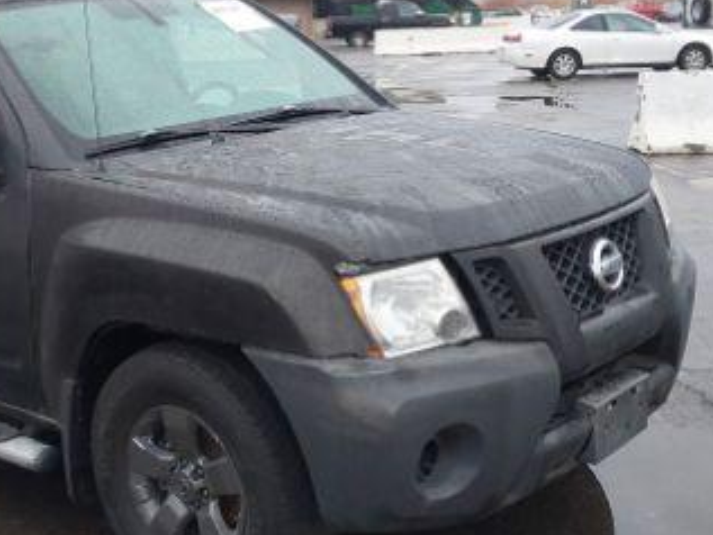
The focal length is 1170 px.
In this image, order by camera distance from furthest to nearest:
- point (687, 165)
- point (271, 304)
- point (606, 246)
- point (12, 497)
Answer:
point (687, 165) > point (12, 497) > point (606, 246) > point (271, 304)

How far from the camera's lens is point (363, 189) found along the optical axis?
131 inches

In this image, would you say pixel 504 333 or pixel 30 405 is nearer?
pixel 504 333

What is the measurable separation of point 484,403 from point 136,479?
116 centimetres

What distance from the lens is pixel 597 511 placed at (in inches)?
169

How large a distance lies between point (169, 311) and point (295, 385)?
1.51 ft

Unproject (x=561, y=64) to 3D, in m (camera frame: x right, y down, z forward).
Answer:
(4.17, -4.18, 24.90)

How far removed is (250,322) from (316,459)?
0.40m

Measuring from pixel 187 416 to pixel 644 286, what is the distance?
4.99 feet

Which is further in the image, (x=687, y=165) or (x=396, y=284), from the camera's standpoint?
(x=687, y=165)

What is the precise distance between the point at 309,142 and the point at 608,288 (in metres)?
1.06

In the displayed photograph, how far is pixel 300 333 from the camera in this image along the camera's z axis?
3.05 m

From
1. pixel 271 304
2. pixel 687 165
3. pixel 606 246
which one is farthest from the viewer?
pixel 687 165

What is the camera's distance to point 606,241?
3646 mm

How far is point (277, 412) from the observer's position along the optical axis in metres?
3.24

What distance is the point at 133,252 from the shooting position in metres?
3.33

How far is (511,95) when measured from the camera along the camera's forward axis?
2138cm

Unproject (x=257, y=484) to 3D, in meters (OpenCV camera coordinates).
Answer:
(-0.27, 0.60, 3.22)

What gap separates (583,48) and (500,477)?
22.7 m

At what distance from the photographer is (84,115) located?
149 inches

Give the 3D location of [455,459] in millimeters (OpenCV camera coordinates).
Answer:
(261, 514, 3173)

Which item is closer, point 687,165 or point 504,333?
point 504,333

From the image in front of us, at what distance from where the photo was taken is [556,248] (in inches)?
136
